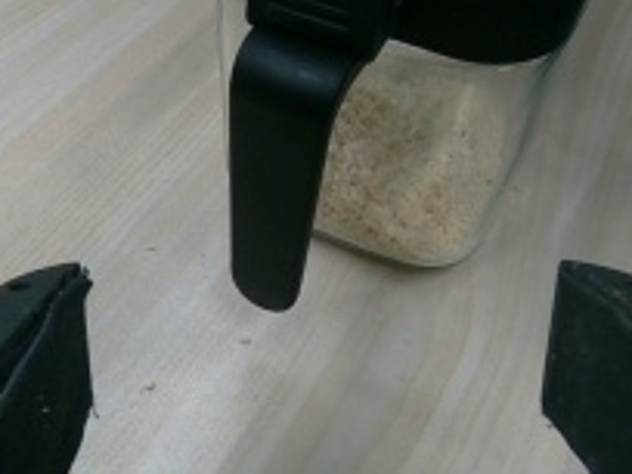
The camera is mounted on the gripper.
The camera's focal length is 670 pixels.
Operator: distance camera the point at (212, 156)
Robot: Looks like 19.8 cm.
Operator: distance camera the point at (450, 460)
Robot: Looks like 14.6 cm.
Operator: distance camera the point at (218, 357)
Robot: Looks like 15.7 cm.
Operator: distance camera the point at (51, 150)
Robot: Looks like 19.6 cm.
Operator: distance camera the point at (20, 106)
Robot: Looks like 20.6 cm.
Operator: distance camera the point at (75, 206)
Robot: Looks like 18.3 cm.
